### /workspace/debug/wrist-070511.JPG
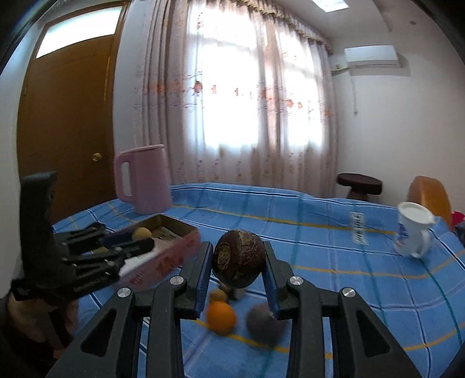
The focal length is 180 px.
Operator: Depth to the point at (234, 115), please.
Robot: Around 1289 mm.
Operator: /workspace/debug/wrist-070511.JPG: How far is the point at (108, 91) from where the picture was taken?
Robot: Around 806 mm.
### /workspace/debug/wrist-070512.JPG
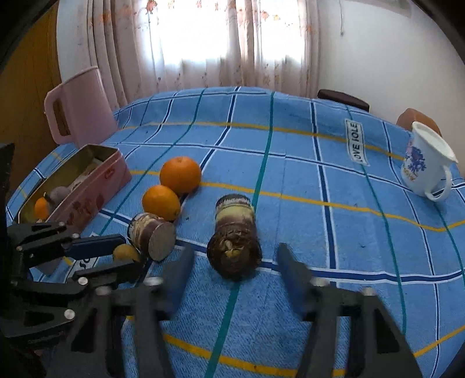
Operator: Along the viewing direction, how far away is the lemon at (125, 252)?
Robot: Around 118 mm.
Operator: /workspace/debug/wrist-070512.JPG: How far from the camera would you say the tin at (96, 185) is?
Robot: Around 171 mm.
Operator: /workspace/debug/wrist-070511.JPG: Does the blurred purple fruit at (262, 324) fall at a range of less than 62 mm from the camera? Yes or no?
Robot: No.
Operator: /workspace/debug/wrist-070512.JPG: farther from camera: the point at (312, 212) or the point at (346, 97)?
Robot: The point at (346, 97).
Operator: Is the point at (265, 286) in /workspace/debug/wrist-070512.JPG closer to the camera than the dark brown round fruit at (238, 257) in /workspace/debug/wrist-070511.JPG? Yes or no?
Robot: No.
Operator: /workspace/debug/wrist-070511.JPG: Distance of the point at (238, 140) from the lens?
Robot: Around 1373 mm.
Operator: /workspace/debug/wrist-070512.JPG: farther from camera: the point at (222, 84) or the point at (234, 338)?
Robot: The point at (222, 84).
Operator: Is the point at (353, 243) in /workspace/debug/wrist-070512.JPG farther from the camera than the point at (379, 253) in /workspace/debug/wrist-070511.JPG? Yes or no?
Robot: No.
